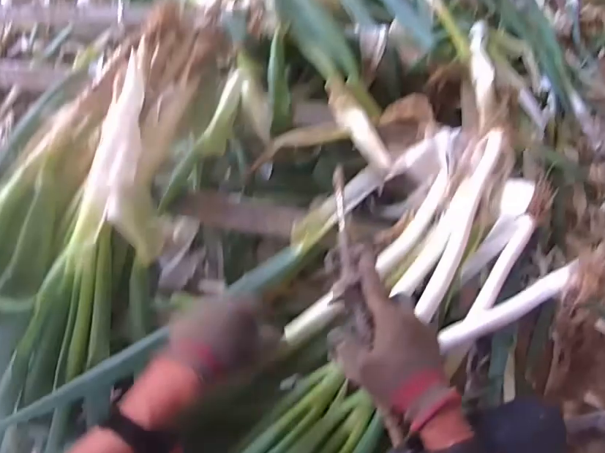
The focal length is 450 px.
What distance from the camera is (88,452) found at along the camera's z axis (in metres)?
0.297

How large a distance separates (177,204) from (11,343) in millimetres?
394

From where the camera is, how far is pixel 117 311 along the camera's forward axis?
55.1 centimetres

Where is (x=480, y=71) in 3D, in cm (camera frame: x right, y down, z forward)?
(30.2, -23.9, 66.4)

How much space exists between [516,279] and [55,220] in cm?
83.5

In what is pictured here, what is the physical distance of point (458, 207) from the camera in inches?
22.68

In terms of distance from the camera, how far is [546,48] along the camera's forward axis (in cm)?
107.8

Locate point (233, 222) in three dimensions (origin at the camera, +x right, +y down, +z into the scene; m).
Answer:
(-0.097, -0.006, 0.630)

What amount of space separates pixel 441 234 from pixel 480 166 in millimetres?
111

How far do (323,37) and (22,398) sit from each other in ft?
2.267

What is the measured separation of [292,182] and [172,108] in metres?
0.301

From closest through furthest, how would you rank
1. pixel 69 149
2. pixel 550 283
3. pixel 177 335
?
pixel 177 335 → pixel 550 283 → pixel 69 149

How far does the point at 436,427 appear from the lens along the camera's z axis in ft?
1.185

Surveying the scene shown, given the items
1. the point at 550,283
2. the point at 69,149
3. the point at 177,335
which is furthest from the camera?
the point at 69,149

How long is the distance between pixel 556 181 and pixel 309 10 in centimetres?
67.8

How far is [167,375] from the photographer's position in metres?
0.365

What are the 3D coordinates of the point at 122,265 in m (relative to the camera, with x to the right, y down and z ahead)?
(-0.229, 0.053, 0.544)

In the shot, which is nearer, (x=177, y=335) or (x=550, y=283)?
(x=177, y=335)

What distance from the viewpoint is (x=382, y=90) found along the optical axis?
73.2 centimetres

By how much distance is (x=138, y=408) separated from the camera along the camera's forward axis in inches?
13.35

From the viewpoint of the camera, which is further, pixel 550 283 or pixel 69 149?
pixel 69 149

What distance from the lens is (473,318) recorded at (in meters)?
0.539
